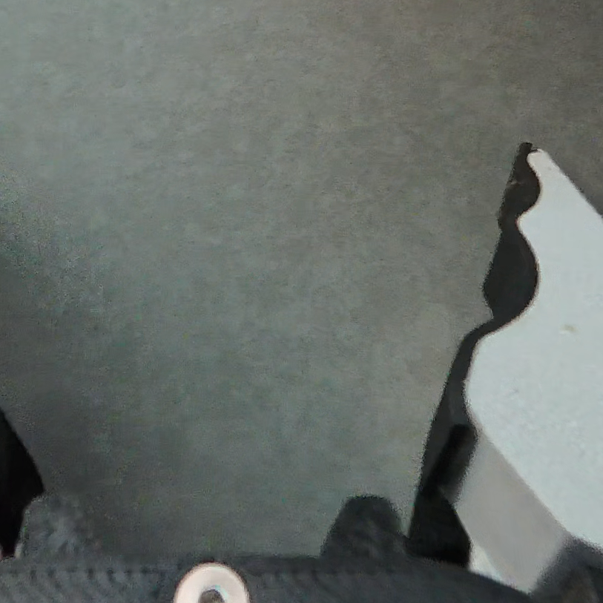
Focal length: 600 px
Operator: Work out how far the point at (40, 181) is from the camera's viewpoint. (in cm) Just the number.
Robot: 13.2
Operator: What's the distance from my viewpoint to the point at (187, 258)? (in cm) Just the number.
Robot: 13.8
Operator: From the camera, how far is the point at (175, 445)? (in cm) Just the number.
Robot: 13.7
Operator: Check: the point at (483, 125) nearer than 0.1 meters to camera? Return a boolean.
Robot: false
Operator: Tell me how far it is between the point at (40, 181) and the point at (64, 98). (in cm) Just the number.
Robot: 2.2
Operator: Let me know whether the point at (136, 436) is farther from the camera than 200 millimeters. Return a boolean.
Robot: false
